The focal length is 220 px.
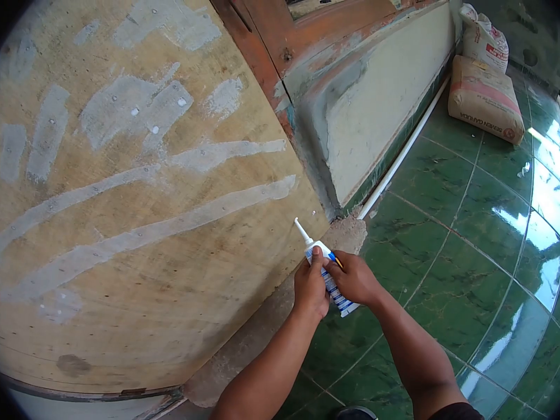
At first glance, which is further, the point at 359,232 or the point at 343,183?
the point at 359,232

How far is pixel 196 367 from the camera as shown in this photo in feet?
1.83

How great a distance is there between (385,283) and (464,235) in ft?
0.99

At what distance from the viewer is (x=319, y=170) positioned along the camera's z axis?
1.488 feet

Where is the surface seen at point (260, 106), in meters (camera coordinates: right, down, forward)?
(-0.026, -0.134, 0.256)

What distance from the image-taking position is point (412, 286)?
50.3 cm

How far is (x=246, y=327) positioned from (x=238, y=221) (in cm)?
42.5

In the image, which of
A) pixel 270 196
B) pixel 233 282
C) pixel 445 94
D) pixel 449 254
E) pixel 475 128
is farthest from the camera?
pixel 445 94

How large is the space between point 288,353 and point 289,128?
1.224 ft

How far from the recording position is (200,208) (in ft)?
0.91

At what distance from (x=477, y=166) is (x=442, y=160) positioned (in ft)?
0.53

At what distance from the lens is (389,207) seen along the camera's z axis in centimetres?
62.1

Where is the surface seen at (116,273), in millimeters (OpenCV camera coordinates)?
(-218, 82, 217)

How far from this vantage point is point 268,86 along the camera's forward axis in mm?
258

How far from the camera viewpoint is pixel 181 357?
17.53 inches

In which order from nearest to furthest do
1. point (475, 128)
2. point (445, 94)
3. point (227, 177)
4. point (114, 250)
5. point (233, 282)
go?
point (114, 250) < point (227, 177) < point (233, 282) < point (475, 128) < point (445, 94)

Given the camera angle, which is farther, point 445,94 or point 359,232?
point 445,94

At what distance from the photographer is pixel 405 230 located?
1.880ft

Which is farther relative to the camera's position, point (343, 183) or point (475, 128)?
point (475, 128)

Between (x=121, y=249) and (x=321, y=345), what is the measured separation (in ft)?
1.81

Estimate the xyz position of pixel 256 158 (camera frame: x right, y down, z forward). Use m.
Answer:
(-0.034, -0.073, 0.302)

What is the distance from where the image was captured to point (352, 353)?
0.48 metres

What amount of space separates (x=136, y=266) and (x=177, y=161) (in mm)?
154
